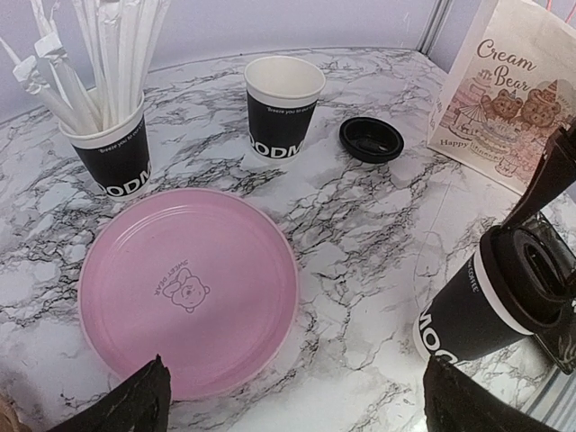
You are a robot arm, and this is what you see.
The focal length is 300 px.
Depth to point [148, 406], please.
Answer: 0.077m, roughly.
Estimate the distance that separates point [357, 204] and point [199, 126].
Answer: Somewhere around 0.237m.
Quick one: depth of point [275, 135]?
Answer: The depth is 0.322m.
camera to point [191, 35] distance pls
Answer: Depth: 0.479m.
